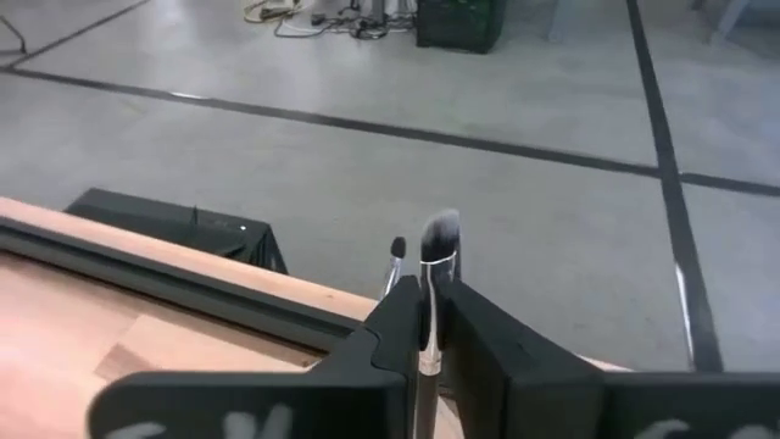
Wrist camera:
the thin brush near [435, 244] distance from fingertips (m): 0.016
